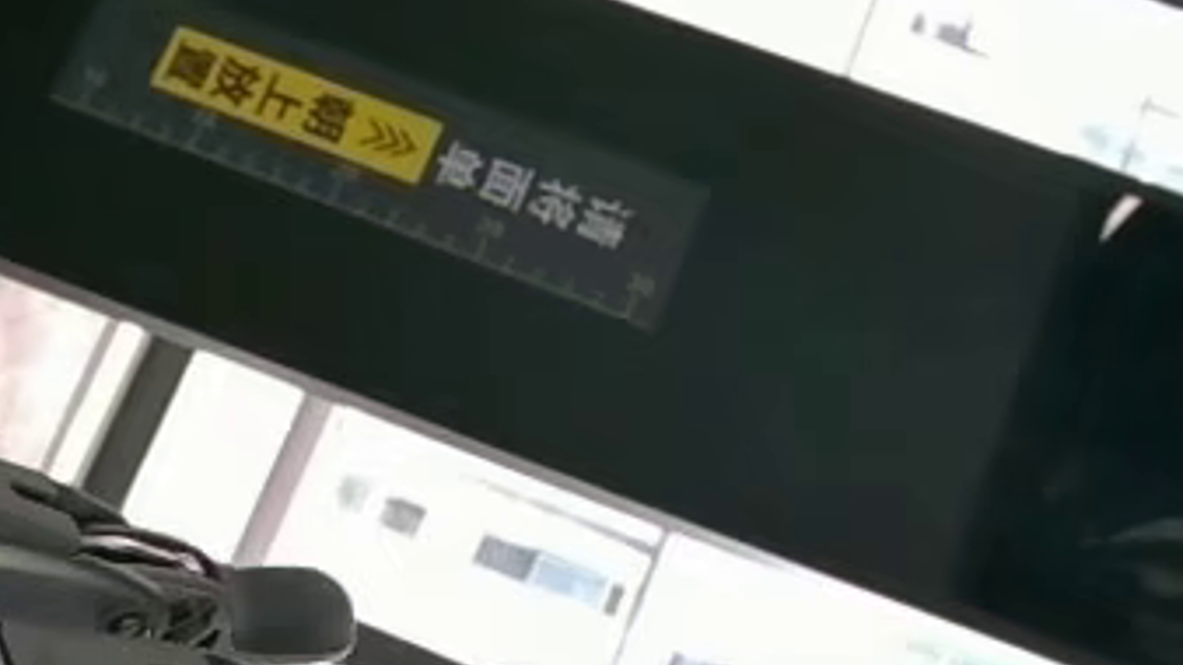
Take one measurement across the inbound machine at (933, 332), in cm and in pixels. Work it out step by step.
Real span ≈ 13.6 cm
Opposite edges: (841, 577), (1007, 139)
Apparent span = √((1007 - 841)² + (577 - 139)²) = 468 px
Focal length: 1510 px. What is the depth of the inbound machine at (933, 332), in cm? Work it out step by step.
Distance from the camera = focal length · real span / apparent span = 1510 · 13.6 / 468 = 43.9 cm
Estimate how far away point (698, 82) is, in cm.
44.6
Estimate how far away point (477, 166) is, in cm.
44.7
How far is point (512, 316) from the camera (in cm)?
43.8
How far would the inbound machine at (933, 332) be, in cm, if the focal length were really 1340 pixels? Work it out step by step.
Distance from the camera = focal length · real span / apparent span = 1340 · 13.6 / 468 = 38.9 cm
